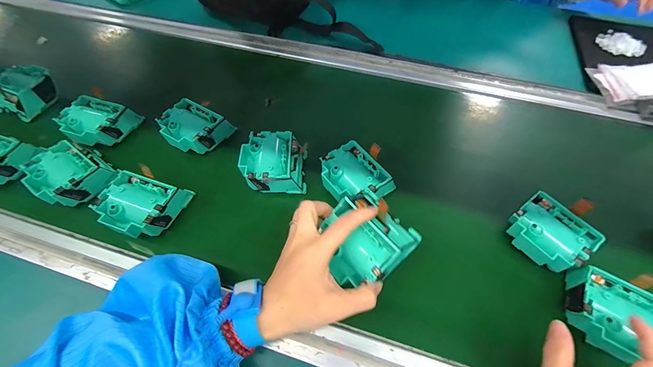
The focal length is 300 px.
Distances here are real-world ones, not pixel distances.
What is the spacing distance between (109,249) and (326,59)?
44.9 centimetres

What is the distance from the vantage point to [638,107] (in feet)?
1.532

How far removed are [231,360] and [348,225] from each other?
0.477 feet

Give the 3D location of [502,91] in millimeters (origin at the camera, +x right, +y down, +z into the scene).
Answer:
(291, -153, 496)

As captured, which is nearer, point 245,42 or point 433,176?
point 245,42

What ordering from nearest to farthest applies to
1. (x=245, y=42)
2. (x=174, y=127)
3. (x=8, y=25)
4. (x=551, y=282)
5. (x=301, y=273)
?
(x=301, y=273) < (x=551, y=282) < (x=174, y=127) < (x=245, y=42) < (x=8, y=25)

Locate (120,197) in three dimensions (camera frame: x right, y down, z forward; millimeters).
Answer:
(-235, 16, 341)

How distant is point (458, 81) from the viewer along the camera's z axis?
51.2cm

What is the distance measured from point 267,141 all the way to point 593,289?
37.6cm

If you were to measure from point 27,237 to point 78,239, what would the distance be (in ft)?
0.189

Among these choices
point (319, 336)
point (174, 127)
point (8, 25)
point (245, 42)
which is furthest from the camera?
point (8, 25)

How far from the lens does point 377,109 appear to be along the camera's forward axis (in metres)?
0.757

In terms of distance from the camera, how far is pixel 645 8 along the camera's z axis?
51.6cm

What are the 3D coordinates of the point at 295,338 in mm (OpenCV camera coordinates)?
(-29, 147, 286)

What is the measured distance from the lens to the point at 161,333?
0.220 metres

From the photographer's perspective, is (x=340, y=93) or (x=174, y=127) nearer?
(x=174, y=127)

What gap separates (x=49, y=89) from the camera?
0.498 metres

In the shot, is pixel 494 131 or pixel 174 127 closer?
pixel 174 127

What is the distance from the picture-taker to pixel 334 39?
55.4 cm

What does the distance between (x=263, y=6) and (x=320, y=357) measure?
0.575 meters

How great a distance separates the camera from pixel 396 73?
0.525m

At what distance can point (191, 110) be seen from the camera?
1.374 feet

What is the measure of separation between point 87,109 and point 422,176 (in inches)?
29.44
